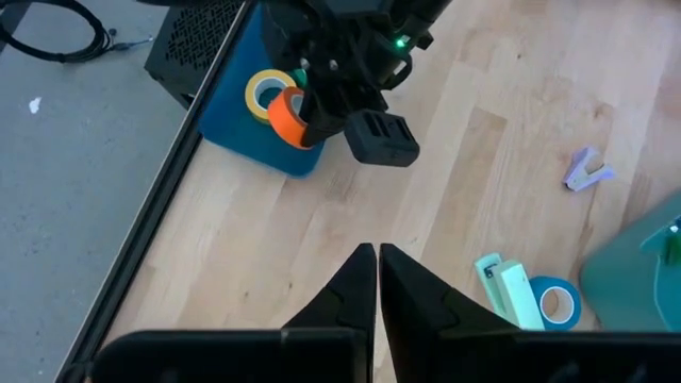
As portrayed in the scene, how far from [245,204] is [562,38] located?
48.4cm

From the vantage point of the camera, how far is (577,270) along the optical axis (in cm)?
43.3

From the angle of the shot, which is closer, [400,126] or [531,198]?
[400,126]

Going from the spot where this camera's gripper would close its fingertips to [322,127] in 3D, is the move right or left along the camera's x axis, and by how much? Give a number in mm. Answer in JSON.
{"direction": "left", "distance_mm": 28}

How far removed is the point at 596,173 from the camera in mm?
434

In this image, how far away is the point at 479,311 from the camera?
0.211 ft

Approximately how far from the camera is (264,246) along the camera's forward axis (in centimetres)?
40.6

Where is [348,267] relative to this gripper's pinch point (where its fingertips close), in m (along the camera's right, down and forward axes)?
(-0.009, -0.001, -0.023)

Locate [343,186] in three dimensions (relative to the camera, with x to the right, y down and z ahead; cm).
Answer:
(0.0, -1.0, 42.3)

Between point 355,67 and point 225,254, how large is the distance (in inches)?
10.54

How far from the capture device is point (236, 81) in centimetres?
40.9

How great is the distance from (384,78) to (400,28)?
0.04 metres

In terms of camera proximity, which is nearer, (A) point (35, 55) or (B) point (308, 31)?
(B) point (308, 31)

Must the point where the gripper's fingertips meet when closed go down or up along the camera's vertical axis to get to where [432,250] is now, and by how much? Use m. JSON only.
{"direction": "down", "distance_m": 0.049}

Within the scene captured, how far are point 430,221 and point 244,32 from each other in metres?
0.33

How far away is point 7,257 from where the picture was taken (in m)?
1.15

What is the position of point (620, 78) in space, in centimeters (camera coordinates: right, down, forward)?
(38.6, -16.3, 47.4)

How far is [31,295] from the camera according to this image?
1.14 m

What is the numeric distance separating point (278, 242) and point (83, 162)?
3.824 ft

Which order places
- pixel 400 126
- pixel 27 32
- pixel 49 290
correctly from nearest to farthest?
pixel 400 126, pixel 49 290, pixel 27 32

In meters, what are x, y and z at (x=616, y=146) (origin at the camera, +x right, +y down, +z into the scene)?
(0.369, -0.066, 0.460)

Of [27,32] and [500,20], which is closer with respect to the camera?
[500,20]

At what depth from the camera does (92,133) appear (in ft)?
3.99

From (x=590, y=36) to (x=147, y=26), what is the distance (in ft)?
4.63

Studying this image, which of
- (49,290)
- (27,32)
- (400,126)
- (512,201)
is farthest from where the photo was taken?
(27,32)

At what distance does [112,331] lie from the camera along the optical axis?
0.38 m

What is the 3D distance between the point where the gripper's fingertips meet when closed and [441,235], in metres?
0.34
